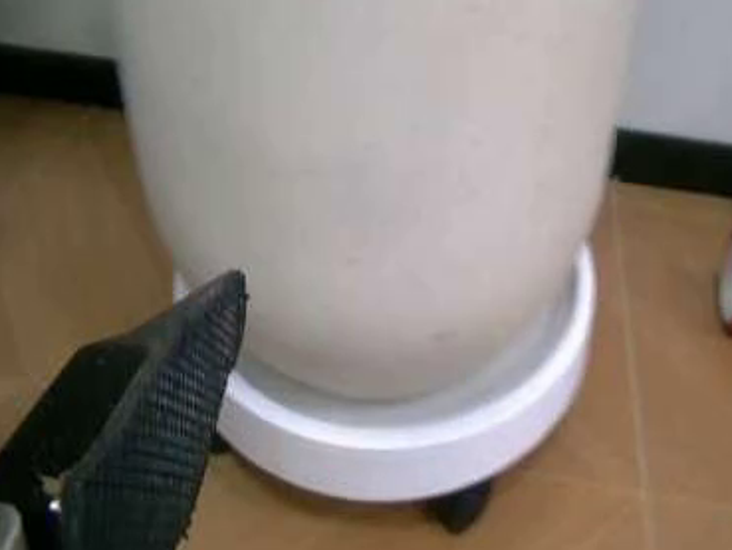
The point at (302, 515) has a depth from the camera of fifty-seven centimetres.
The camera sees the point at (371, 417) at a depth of forty-nine centimetres.
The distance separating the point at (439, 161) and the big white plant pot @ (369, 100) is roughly five centimetres.
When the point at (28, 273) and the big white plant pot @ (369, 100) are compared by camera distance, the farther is the point at (28, 273).
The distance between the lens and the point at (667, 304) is seventy-two centimetres.
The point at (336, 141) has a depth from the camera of thirty-seven centimetres.
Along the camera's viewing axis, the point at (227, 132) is forty centimetres out.
